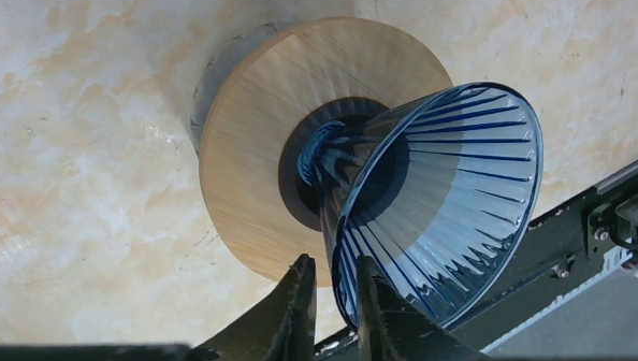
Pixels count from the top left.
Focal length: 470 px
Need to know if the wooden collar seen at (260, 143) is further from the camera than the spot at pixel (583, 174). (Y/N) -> N
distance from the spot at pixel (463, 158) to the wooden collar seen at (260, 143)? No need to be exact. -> 8 cm
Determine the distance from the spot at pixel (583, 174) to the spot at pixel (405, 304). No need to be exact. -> 41 cm
